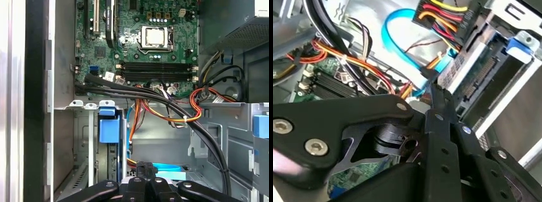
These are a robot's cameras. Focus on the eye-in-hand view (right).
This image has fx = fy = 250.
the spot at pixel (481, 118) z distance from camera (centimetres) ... 20
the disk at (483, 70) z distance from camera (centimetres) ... 18
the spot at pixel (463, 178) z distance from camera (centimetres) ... 10
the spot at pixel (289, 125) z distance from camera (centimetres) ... 8
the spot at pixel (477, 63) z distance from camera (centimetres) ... 19
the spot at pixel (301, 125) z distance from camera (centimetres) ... 8
